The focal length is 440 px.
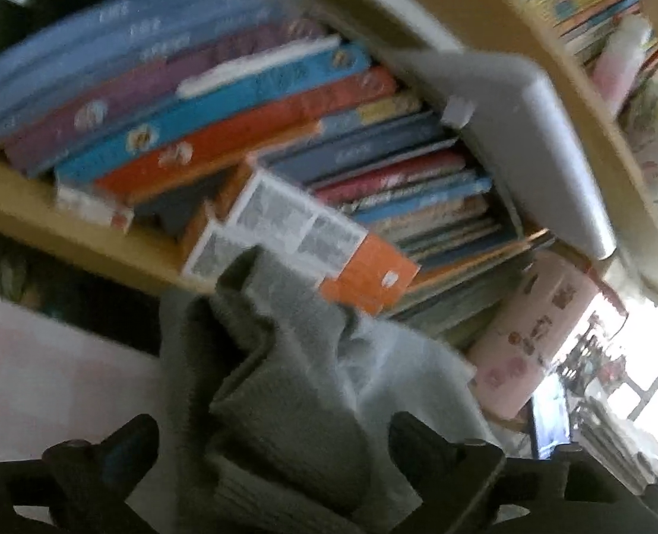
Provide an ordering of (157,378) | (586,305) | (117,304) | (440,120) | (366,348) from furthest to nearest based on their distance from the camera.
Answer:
(586,305) > (440,120) > (117,304) > (157,378) > (366,348)

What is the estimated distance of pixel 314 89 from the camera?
0.30 meters

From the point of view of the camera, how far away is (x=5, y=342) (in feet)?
0.55

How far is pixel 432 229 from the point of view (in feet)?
1.28

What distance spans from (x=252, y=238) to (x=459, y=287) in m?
0.24

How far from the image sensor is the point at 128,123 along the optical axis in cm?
26.1

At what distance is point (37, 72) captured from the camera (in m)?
0.23

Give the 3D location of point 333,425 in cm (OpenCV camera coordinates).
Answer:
(0.2, 4.3, 11.5)

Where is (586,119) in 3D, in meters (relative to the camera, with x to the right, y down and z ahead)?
(0.228, -0.134, 0.328)

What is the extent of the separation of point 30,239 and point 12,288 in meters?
0.06

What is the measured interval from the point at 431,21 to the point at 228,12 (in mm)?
180

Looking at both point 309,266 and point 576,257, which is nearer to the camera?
point 309,266

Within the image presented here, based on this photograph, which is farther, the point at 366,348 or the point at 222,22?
the point at 222,22

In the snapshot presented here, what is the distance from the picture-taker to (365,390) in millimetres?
190

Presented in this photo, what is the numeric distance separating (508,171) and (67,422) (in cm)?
36.3

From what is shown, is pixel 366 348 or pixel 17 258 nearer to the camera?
pixel 366 348

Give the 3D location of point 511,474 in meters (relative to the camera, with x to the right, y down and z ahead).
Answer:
(0.039, 0.041, 0.078)

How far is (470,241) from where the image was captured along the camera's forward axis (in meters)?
0.41

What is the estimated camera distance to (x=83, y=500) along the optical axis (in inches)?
2.39

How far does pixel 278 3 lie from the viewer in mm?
274

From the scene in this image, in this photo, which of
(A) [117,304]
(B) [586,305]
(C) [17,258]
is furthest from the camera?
(B) [586,305]

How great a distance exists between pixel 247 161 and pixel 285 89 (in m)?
0.07

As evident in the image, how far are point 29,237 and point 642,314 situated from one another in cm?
84.0
